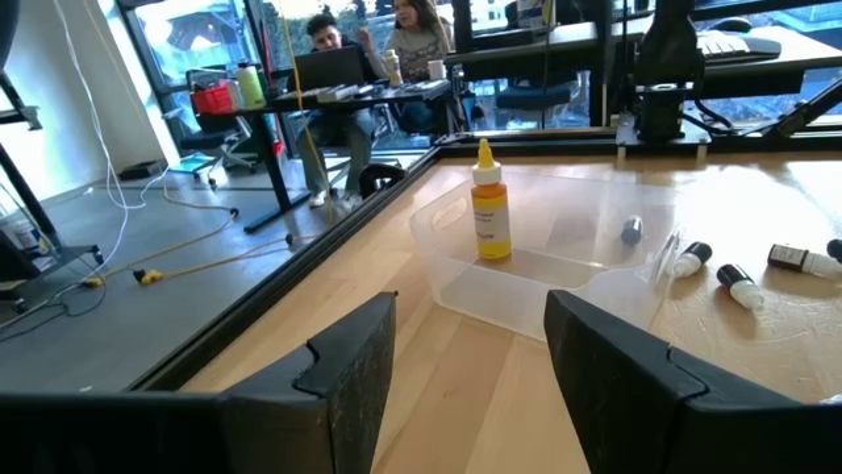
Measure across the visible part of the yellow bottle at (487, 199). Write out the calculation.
True span ≈ 3.3 cm
Endpoints: (471, 201), (506, 198)
Span in pixels = sqrt((506 - 471)^2 + (201 - 198)^2) = 35 px
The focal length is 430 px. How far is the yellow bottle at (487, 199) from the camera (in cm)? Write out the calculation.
Depth = focal length * true span / span in pixels = 430 * 3.3 / 35 = 40.5 cm
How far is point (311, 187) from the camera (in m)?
2.92
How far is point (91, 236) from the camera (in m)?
3.08
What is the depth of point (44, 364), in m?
1.78
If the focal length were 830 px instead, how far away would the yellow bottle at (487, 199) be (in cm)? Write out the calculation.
Depth = focal length * true span / span in pixels = 830 * 3.3 / 35 = 78.3 cm
